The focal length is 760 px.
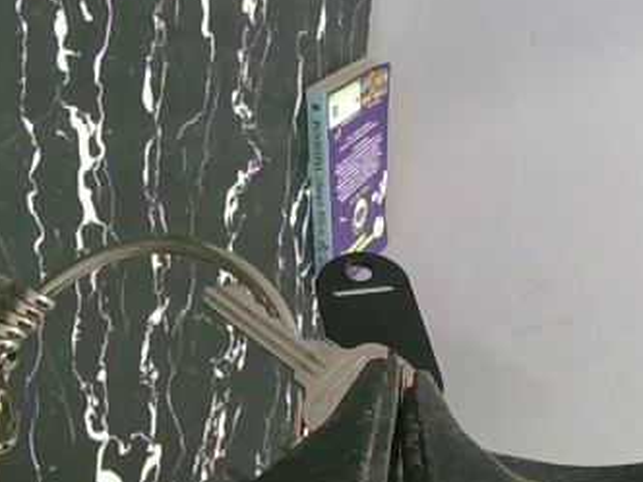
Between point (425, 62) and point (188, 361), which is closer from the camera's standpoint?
point (188, 361)

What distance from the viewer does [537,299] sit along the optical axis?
767 millimetres

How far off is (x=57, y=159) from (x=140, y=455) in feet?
0.683

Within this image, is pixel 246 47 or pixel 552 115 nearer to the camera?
pixel 246 47

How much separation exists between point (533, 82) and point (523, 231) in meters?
0.148

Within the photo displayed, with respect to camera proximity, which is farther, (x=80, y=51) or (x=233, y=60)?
(x=233, y=60)

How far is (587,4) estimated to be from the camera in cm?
70.1

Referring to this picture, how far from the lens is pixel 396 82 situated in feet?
2.589

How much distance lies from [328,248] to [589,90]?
0.293m

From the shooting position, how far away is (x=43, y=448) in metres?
0.417

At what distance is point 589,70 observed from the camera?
0.709 meters

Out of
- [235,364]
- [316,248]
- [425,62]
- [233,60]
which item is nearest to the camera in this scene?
[233,60]

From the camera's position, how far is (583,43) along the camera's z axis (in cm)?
70.7

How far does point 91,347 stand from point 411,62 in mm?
469

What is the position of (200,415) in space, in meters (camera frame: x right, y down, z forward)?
(-0.088, 0.128, 0.563)

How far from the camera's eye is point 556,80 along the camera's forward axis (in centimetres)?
72.3

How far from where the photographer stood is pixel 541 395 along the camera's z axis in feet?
2.566

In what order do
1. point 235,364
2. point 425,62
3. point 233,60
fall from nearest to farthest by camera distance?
point 233,60
point 235,364
point 425,62

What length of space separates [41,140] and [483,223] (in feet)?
1.624

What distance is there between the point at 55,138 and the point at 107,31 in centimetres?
6.7

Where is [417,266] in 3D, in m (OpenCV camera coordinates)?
(0.104, 0.027, 0.817)

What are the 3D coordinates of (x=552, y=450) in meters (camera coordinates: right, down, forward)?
(0.249, 0.225, 0.787)

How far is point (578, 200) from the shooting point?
28.85 inches
